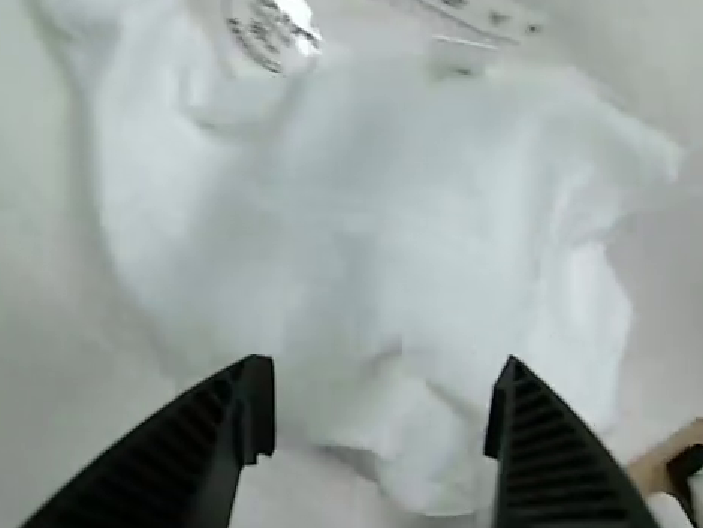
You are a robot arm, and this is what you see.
(1) Measure the straight-line distance from the spot at pixel [578, 48] to the white shirt at [395, 223]. I need it in mm. Just the number.
Solution: 79
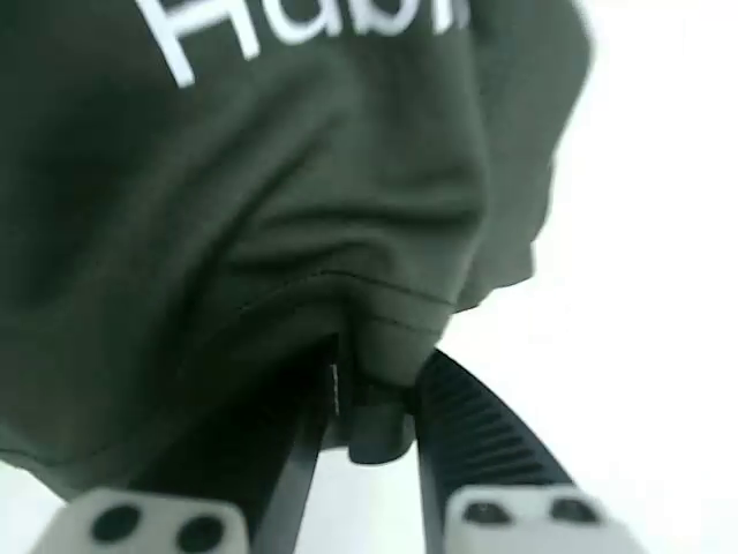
(2) Measure the straight-line distance from the spot at pixel [367, 224] to the spot at pixel [76, 531]. I need it in mm. Just the number.
Solution: 78
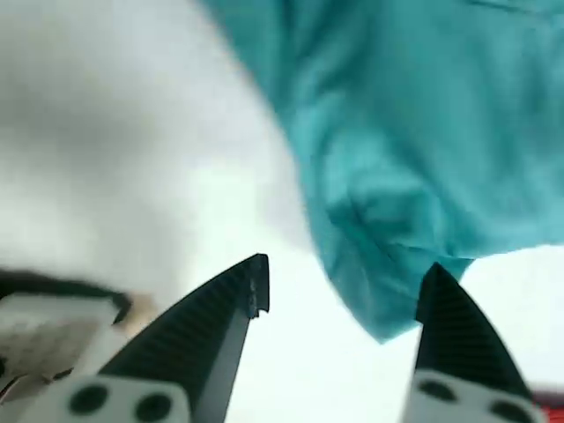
(3) Measure the straight-line distance from the spot at pixel [297, 76] to the teal shirt at [413, 132]. I need it in mm. Just the number.
Solution: 56
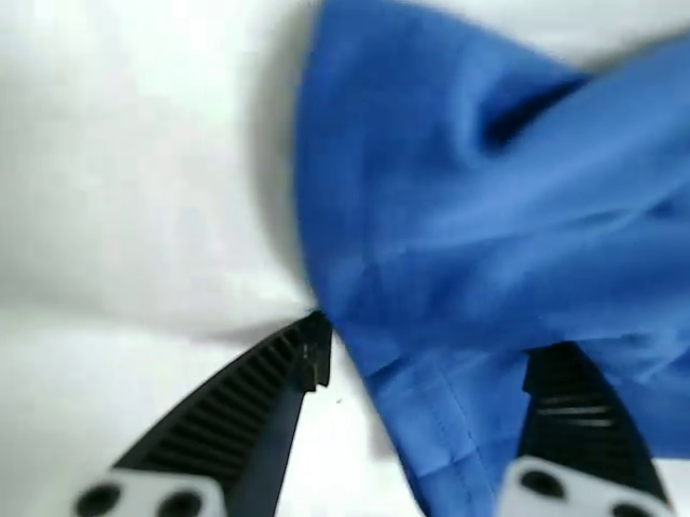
(4) Measure the straight-line distance from the spot at pixel [142, 455] to the spot at pixel [556, 425]. I need it in mm. Just the number.
Solution: 71
